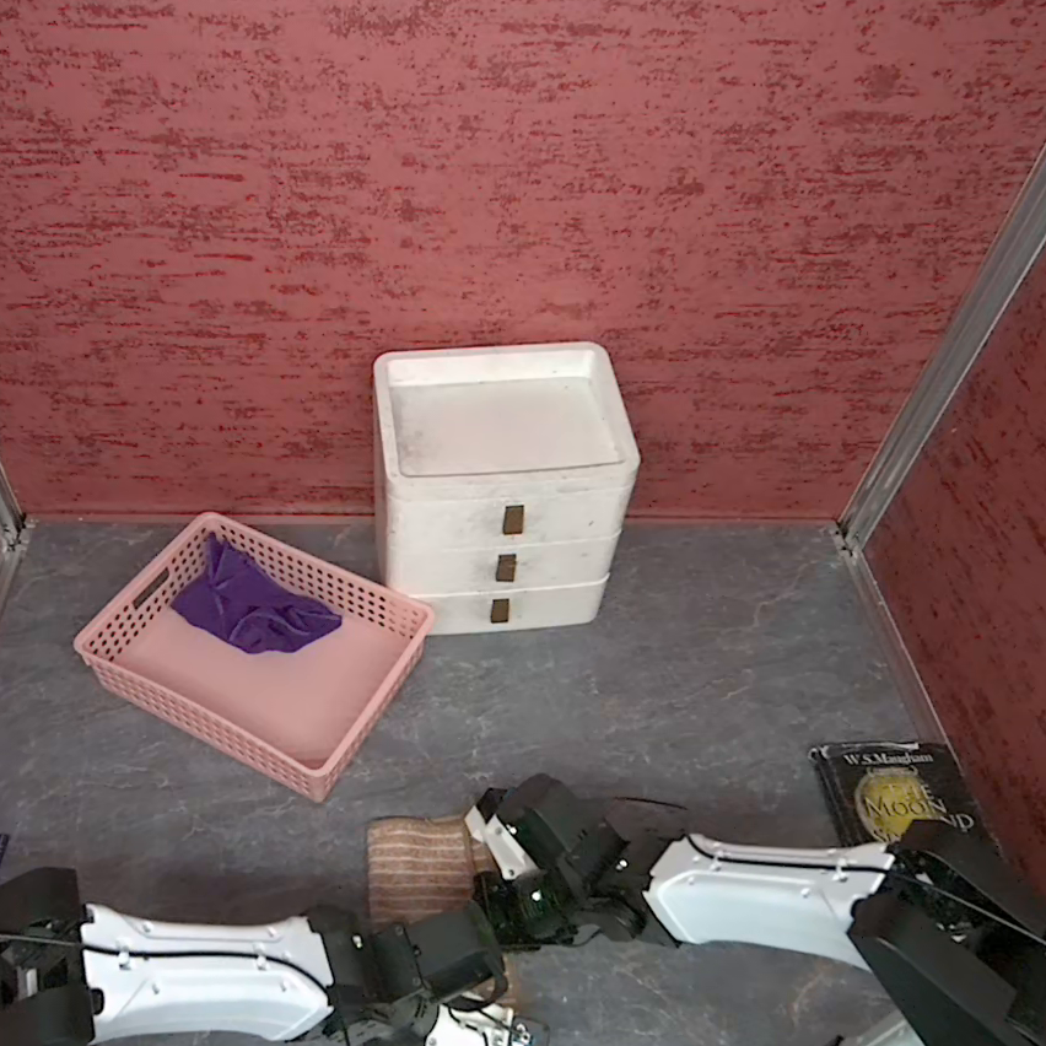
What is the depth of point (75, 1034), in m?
0.43
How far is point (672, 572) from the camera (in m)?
1.19
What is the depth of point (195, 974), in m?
0.50
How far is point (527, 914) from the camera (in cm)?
77.2
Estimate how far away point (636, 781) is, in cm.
99.1
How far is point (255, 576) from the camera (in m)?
1.14
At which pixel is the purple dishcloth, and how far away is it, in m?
(237, 602), 1.100 m
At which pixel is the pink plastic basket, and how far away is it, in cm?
(301, 716), 103.9 cm
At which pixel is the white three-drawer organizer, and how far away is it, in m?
(497, 530), 0.977 m
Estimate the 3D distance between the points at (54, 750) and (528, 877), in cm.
55.5
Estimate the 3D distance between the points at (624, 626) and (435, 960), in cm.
60.4
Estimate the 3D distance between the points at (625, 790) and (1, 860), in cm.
66.8
